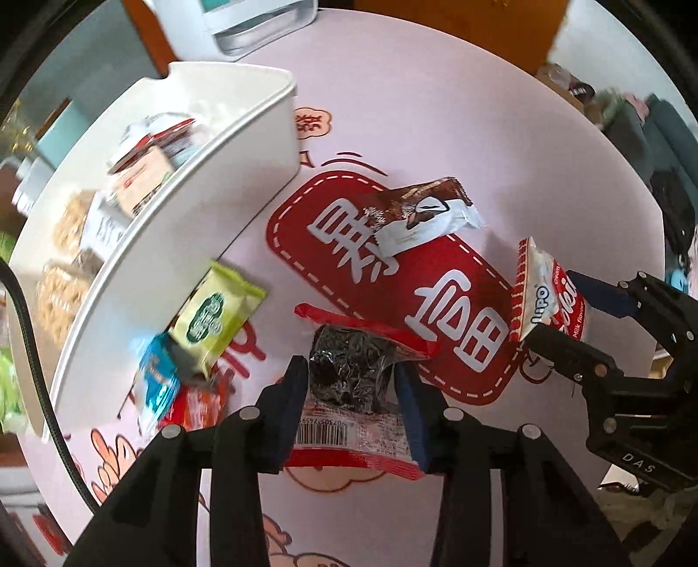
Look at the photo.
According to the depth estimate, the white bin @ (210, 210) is 5.3 inches from the camera.
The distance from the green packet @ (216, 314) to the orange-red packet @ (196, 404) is 2.2 inches.
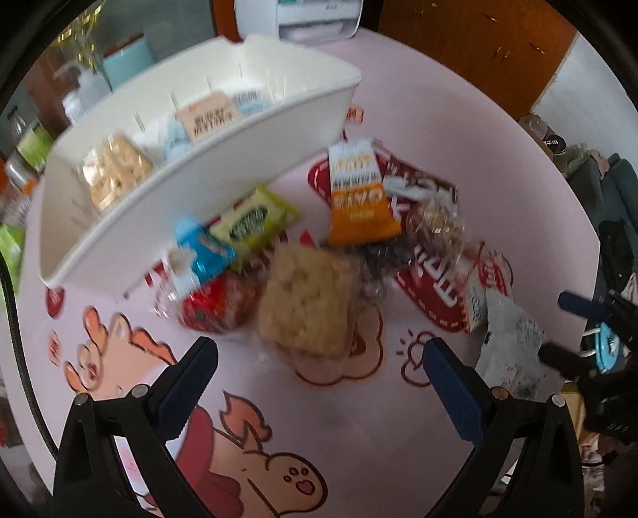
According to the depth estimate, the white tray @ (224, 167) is 6.0 inches from the camera.
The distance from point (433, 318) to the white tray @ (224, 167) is 7.7 inches.
